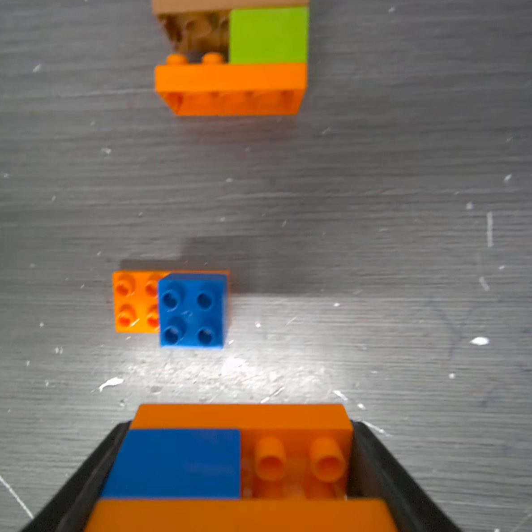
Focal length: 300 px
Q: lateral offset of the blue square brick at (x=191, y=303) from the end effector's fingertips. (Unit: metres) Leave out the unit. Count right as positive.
-0.028
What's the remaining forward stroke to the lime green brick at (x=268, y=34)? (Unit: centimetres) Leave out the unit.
8.3
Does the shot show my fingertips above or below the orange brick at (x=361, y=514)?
above
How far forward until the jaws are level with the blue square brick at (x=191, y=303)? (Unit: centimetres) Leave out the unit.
5.6
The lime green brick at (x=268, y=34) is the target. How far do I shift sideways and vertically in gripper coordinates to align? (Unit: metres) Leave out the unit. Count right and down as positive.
[0.007, -0.111]
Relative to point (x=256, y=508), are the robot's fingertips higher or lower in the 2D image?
higher
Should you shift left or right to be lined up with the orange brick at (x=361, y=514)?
right
